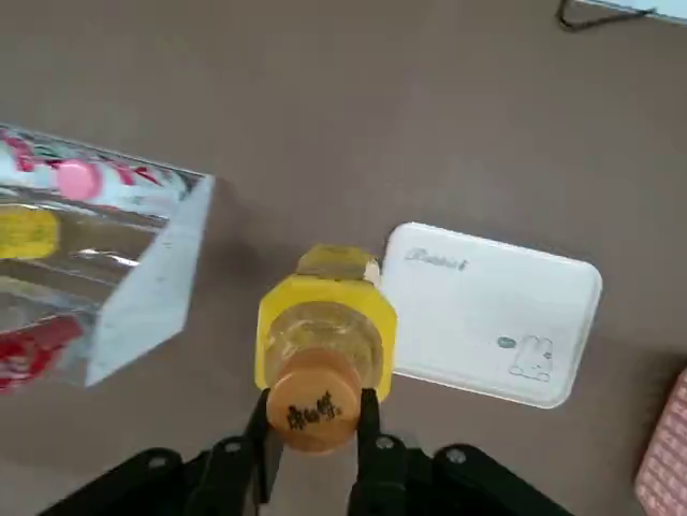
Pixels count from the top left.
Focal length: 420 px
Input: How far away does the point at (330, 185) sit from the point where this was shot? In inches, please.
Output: 23 in
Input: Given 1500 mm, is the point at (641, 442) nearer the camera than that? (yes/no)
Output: Yes
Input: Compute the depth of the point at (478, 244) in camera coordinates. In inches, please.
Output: 23 in
